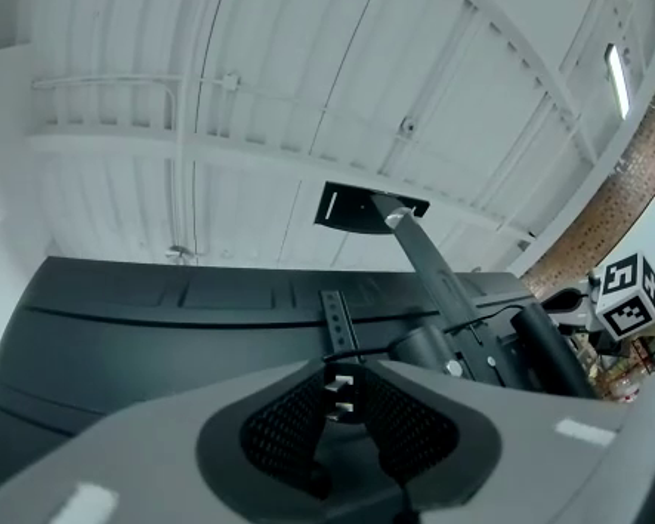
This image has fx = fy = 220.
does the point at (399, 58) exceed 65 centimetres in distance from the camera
yes

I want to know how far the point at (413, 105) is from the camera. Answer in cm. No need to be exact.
roughly 124 centimetres

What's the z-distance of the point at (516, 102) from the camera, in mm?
roughly 1242 millimetres

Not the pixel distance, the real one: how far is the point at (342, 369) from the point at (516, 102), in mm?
roughly 2365 millimetres

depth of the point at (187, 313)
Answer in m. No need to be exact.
roughly 0.25 metres

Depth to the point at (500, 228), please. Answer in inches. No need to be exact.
roughly 84 inches

